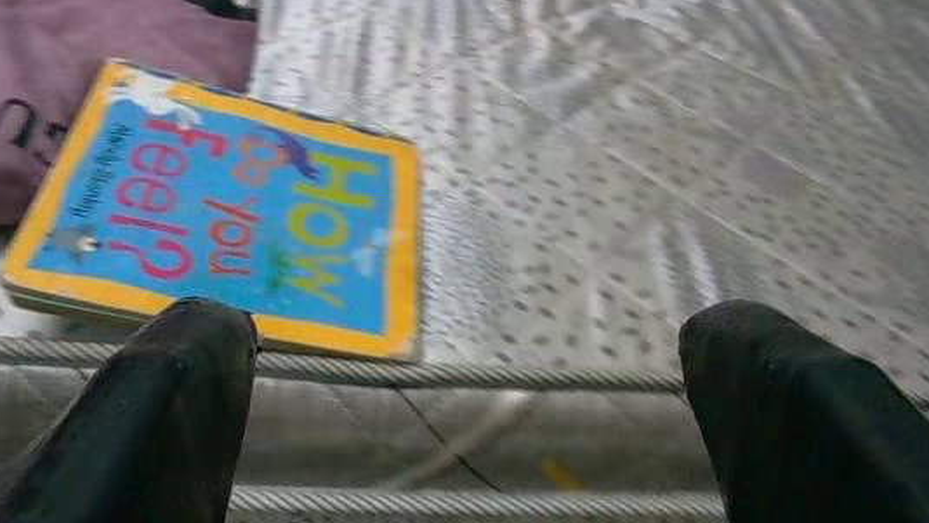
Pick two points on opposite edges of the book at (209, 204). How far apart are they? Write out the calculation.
Actual span ~ 19.2 cm
Endpoints: (46, 180), (417, 235)
Span in pixels = sqrt((417 - 46)**2 + (235 - 180)**2) = 375 px
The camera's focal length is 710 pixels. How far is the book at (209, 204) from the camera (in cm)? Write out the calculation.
Distance from the camera = focal length * actual span / span in pixels = 710 * 19.2 / 375 = 36.4 cm
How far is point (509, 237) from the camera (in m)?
0.42
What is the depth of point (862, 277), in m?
0.44
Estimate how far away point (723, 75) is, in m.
0.58
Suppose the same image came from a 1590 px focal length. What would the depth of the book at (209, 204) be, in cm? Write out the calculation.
Distance from the camera = focal length * actual span / span in pixels = 1590 * 19.2 / 375 = 81.4 cm
